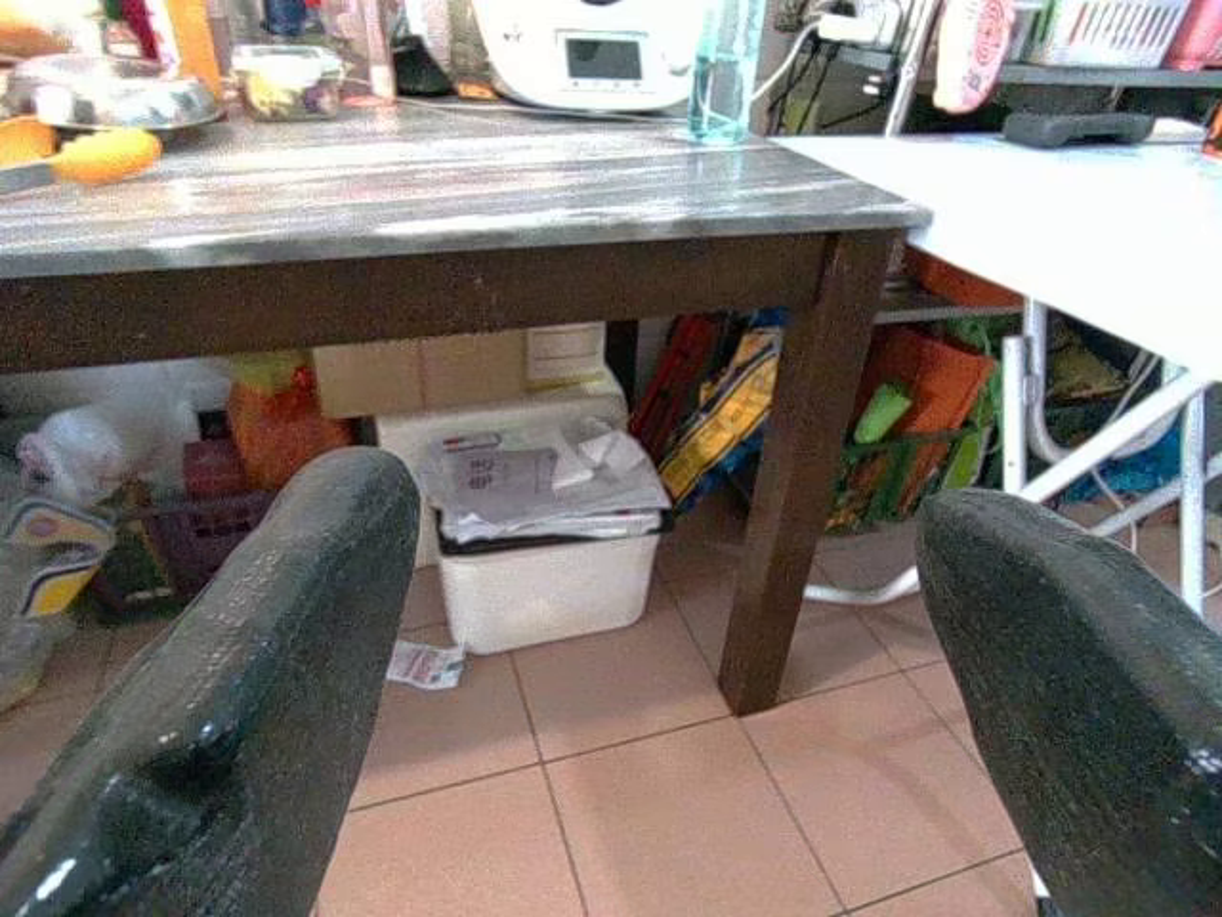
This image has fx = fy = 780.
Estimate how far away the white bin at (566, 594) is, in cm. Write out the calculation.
Physical size ≈ 28.6 cm
Edges: (445, 601), (647, 590)
Size in pixels = √((647 - 445)² + (601 - 590)²) = 202 px
Depth = focal length × physical size / size in pixels = 780 × 28.6 / 202 = 110.4 cm
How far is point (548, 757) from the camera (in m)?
0.98
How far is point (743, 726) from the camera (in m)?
1.03
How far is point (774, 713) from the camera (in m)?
1.04
